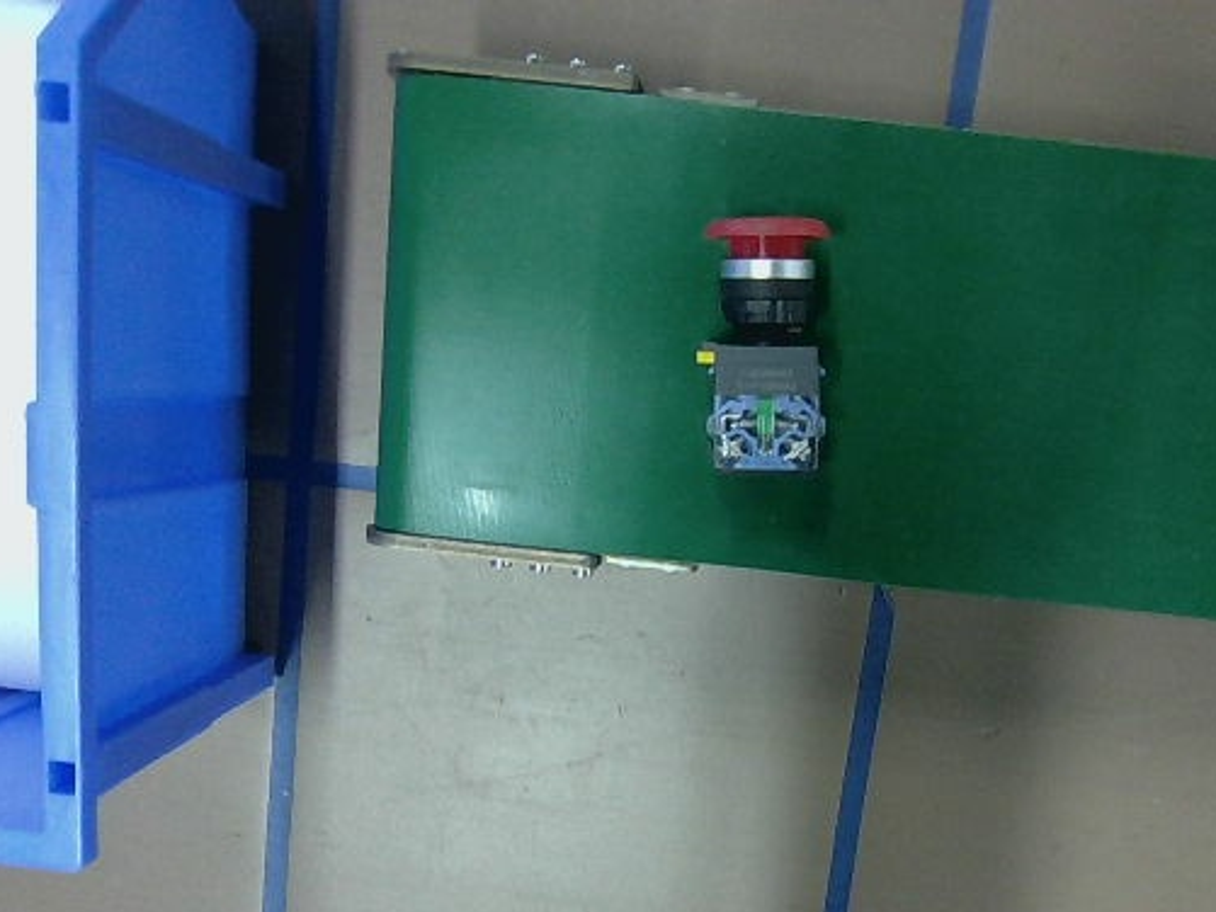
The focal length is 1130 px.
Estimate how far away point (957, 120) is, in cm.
42.3
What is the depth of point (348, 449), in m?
0.450
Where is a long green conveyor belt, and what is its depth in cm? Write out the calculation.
Position in the image: (1144, 382)
Opposite edges: (926, 585), (973, 134)
Apparent span = sqrt((973 - 926)**2 + (585 - 134)**2) = 453 px
Actual span ~ 14.7 cm
Depth = focal length * actual span / apparent span = 1130 * 14.7 / 453 = 36.7 cm
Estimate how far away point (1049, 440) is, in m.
0.377
